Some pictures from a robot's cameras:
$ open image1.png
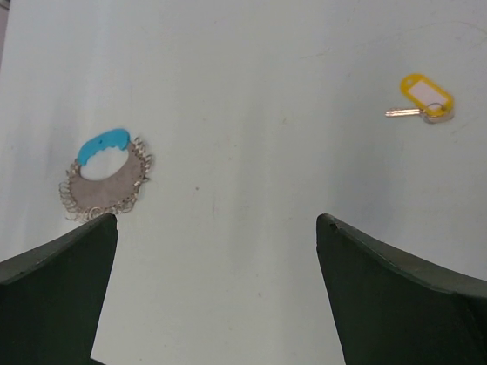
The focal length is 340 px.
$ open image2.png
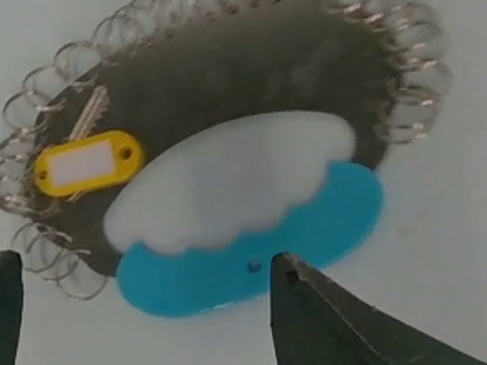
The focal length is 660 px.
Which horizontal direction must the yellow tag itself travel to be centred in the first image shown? left
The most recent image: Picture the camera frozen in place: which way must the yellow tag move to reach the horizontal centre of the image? right
